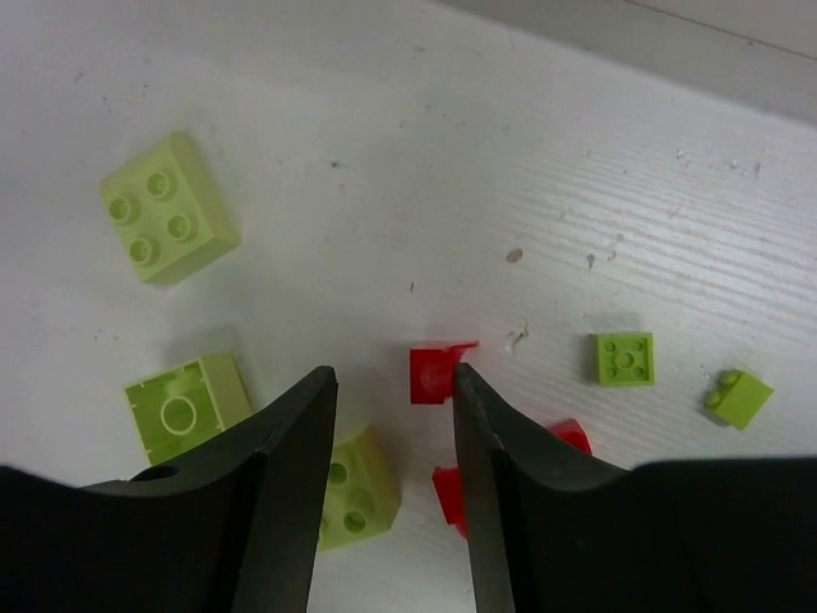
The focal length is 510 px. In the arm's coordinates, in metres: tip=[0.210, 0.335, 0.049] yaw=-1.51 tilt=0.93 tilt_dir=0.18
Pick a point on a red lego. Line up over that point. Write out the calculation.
Red lego: at (432, 360)
Going straight down, the gripper lands at: (408, 368)
Error right in the image ~ 0.011 m
Error up in the image ~ 0.004 m
Image right, in the arm's axes = (cos(yaw), sin(yaw)) = (cos(-1.51), sin(-1.51)) = (0.061, -0.998)
Image up, in the arm's axes = (-sin(yaw), cos(yaw)) = (0.998, 0.061)
Move = error right * image right + error up * image up = 0.011 * (0.061, -0.998) + 0.004 * (0.998, 0.061) = (0.005, -0.011) m
Target = tip + move = (0.210, 0.335) + (0.005, -0.011) = (0.215, 0.324) m
Length of the move = sqrt(0.005**2 + (-0.011)**2) = 0.012 m
Lined up already (within 0.02 m)? 0.012 < 0.02, so yes
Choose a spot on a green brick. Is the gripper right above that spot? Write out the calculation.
Green brick: at (361, 503)
Going straight down, the gripper lands at: (408, 368)
Error right in the image ~ -0.012 m
Error up in the image ~ -0.040 m
Image right, in the arm's axes = (cos(yaw), sin(yaw)) = (cos(-1.51), sin(-1.51)) = (0.061, -0.998)
Image up, in the arm's axes = (-sin(yaw), cos(yaw)) = (0.998, 0.061)
Move = error right * image right + error up * image up = -0.012 * (0.061, -0.998) + (-0.040) * (0.998, 0.061) = (-0.041, 0.010) m
Target = tip + move = (0.210, 0.335) + (-0.041, 0.010) = (0.169, 0.345) m
Length of the move = sqrt((-0.041)**2 + 0.010**2) = 0.042 m
Lined up (within 0.02 m)? 0.042 >= 0.02, so no
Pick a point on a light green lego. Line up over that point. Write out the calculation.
Light green lego: at (169, 217)
Going straight down, the gripper lands at: (408, 368)
Error right in the image ~ -0.074 m
Error up in the image ~ 0.052 m
Image right, in the arm's axes = (cos(yaw), sin(yaw)) = (cos(-1.51), sin(-1.51)) = (0.061, -0.998)
Image up, in the arm's axes = (-sin(yaw), cos(yaw)) = (0.998, 0.061)
Move = error right * image right + error up * image up = -0.074 * (0.061, -0.998) + 0.052 * (0.998, 0.061) = (0.047, 0.077) m
Target = tip + move = (0.210, 0.335) + (0.047, 0.077) = (0.257, 0.412) m
Length of the move = sqrt(0.047**2 + 0.077**2) = 0.090 m
Lined up already (within 0.02 m)? 0.090 >= 0.02, so no
